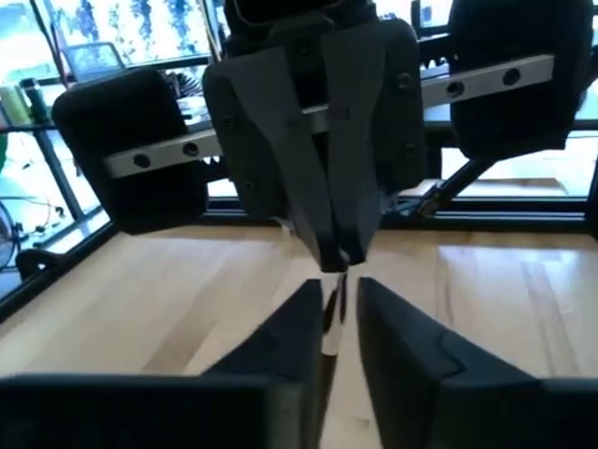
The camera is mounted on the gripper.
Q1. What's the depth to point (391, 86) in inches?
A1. 5.6 inches

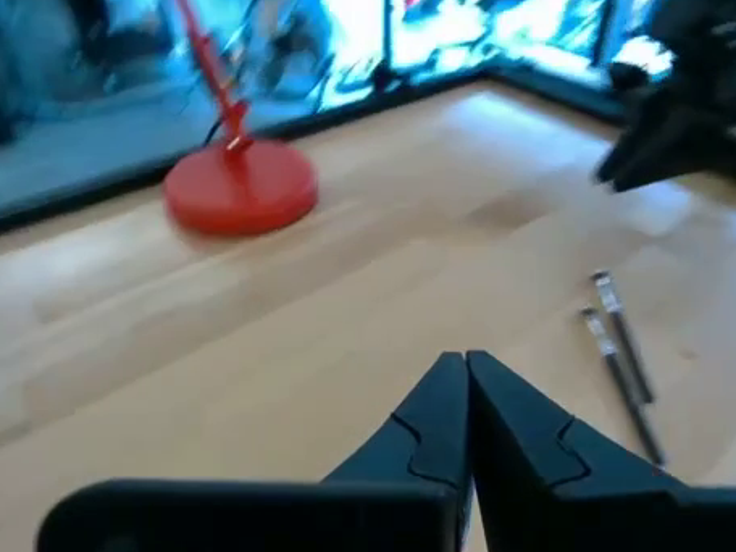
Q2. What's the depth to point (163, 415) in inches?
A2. 13.3 inches

